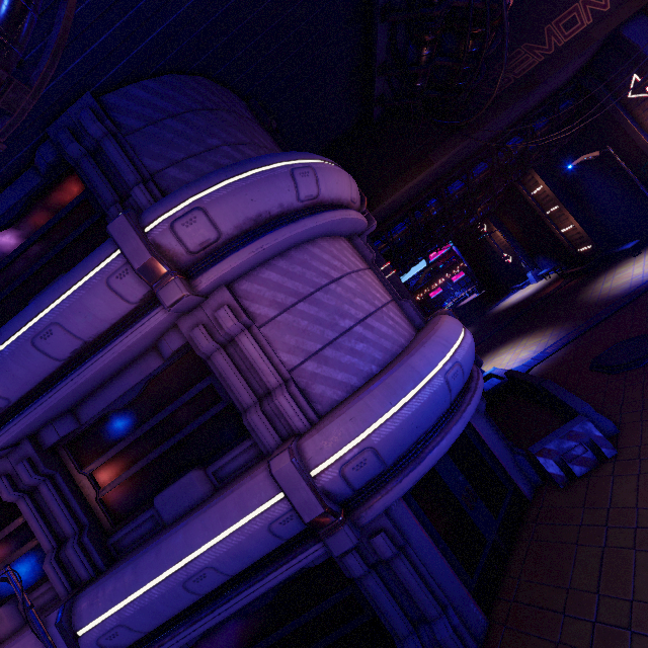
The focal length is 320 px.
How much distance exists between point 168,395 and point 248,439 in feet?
6.32

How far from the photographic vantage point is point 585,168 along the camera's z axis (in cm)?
1889

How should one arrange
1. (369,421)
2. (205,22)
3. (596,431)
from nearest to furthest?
(369,421)
(205,22)
(596,431)

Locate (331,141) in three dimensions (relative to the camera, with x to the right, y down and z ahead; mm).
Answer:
(319, -7672, 13602)

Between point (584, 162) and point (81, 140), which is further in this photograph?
point (584, 162)

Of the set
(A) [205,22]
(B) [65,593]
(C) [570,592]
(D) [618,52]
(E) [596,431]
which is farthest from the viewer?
(D) [618,52]

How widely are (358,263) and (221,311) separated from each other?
3515 millimetres

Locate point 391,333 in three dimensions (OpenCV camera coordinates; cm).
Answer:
(142, 20, 684)

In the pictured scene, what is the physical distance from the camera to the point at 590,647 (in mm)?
4609

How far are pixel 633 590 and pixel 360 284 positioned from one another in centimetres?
662

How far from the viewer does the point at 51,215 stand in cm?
693

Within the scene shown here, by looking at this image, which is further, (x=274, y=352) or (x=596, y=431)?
(x=596, y=431)

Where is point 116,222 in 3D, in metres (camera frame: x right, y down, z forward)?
(-3.33, -1.64, 5.21)

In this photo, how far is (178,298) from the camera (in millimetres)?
5270

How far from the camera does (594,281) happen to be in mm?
18484

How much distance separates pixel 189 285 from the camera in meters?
5.52

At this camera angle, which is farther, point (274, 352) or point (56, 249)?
point (56, 249)

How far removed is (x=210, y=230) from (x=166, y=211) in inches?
29.0

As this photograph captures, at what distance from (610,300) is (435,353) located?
14386 millimetres

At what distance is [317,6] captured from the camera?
26.4 ft

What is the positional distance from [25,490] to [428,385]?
8106 millimetres

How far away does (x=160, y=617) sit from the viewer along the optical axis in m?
5.27

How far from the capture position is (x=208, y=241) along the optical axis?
547cm
